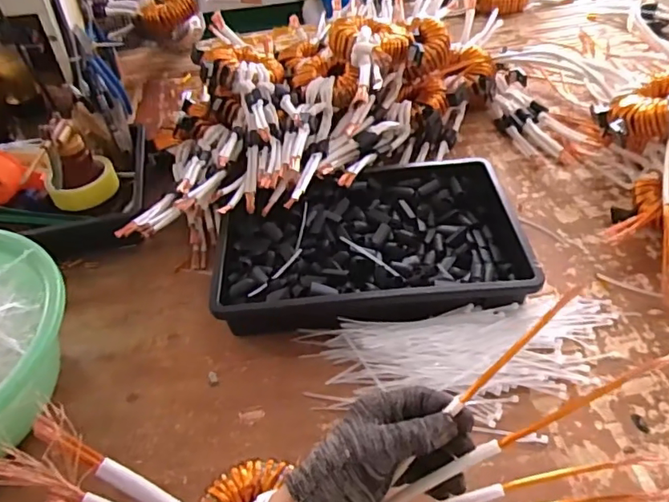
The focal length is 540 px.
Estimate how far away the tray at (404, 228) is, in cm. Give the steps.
Edge pixels: (208, 303), (540, 265)
Real size: about 42.7 cm
Apparent size = sqrt((540 - 208)^2 + (303 - 265)^2) = 334 px
Depth = focal length * real size / apparent size = 540 * 42.7 / 334 = 69.0 cm
